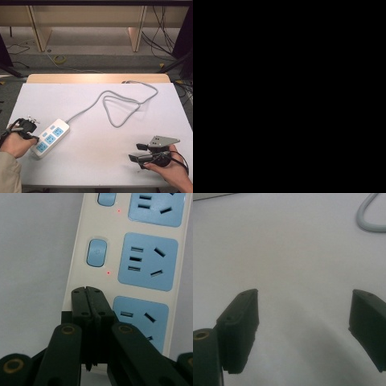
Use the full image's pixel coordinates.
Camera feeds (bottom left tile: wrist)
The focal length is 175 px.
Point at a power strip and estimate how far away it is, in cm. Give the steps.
Location: (130, 261)
Edges: (72, 258), (179, 274)
Apparent span = sqrt((179 - 72)^2 + (274 - 258)^2) = 108 px
True span: about 6.9 cm
Distance from the camera = focal length * true span / apparent span = 175 * 6.9 / 108 = 11.2 cm
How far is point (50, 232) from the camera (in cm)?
14.8
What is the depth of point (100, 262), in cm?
11.4
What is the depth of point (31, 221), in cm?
15.0
